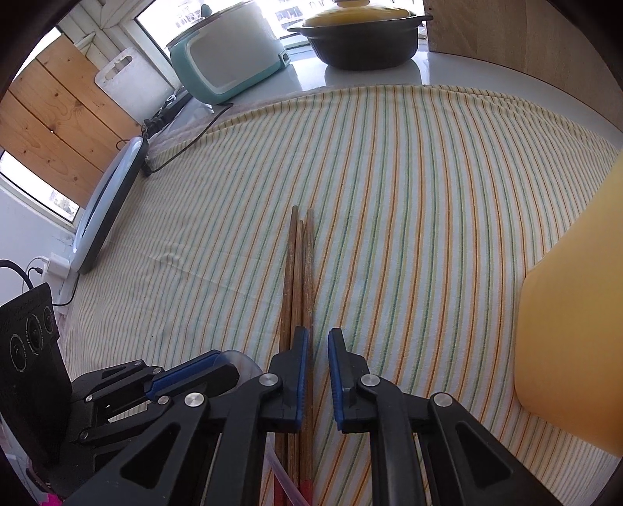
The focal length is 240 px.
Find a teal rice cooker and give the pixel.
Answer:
[230,51]

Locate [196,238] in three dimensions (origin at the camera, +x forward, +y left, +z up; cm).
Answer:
(18.7, 10.0, 2.6)

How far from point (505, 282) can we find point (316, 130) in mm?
192

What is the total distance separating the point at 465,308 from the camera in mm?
111

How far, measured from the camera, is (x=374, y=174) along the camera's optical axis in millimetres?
156

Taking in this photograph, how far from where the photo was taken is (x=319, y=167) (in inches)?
6.81

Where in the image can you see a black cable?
(187, 144)

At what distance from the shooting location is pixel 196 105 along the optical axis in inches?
13.22

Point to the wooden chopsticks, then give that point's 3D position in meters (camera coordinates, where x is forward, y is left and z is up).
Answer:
(298, 273), at (0.145, 0.009, -0.002)

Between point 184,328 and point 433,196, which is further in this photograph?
point 184,328

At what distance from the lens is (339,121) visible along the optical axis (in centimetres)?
18.7

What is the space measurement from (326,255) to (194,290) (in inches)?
4.19

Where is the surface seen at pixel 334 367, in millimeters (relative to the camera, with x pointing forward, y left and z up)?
(88, -8, -39)

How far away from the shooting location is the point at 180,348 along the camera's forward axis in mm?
156

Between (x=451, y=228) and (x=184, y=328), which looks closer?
(x=451, y=228)

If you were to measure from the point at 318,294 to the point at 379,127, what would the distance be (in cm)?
14.9

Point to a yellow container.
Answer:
(576,331)

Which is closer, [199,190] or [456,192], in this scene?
[456,192]

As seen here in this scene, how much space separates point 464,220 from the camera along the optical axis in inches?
4.96

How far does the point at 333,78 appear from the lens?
0.762 feet

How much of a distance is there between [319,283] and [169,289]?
0.13 m
